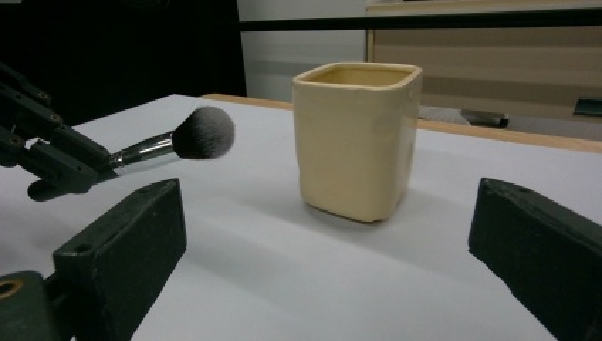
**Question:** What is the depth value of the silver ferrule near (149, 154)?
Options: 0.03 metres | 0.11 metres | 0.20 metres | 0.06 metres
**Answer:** 0.20 metres

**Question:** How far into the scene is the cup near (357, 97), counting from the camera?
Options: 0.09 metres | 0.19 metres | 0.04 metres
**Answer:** 0.19 metres

